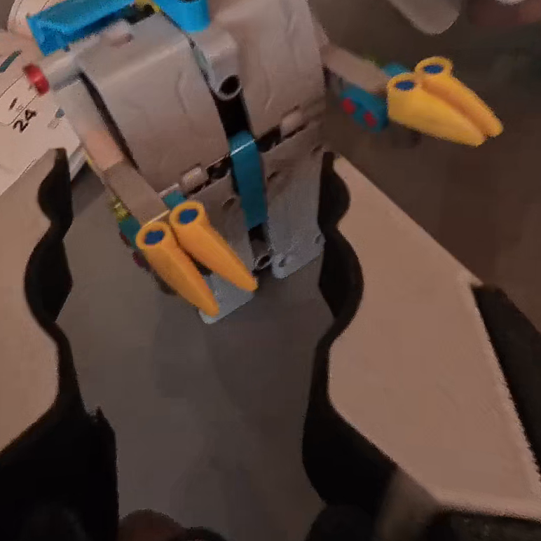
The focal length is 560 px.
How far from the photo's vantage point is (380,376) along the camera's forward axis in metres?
0.080

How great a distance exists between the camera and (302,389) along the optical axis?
198 mm

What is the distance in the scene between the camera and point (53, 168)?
4.58 inches

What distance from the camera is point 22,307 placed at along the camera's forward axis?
0.272 feet

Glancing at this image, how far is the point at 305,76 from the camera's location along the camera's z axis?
139mm

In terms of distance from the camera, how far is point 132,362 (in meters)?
0.207

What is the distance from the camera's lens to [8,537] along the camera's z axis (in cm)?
6.8
